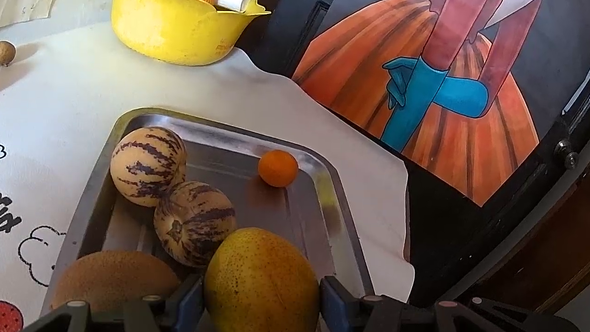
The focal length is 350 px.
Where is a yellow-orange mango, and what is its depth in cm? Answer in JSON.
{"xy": [262, 296], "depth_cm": 12.5}
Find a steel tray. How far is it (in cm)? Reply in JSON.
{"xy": [333, 198], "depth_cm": 29.7}
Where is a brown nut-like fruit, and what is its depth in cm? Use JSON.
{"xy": [2, 53], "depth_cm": 24.6}
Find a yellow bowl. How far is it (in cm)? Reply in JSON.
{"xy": [175, 22], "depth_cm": 32.4}
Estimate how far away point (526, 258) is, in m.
0.703
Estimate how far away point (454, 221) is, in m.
0.824
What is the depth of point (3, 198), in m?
0.177
